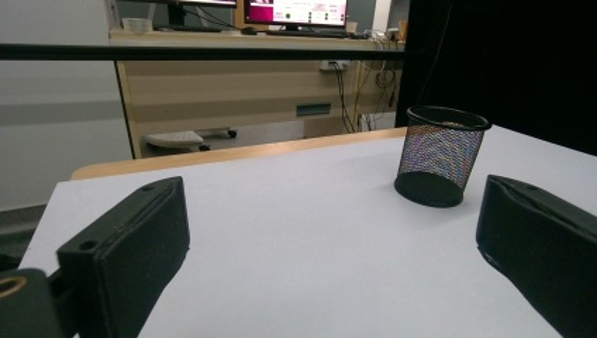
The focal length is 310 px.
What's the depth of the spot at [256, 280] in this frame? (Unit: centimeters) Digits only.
23.8
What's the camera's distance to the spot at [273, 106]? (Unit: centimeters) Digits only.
159.0
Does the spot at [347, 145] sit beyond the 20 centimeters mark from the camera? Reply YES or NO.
YES
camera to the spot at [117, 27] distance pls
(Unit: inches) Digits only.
48.7
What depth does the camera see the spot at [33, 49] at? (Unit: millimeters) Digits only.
824
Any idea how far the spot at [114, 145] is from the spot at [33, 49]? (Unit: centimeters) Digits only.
52.1
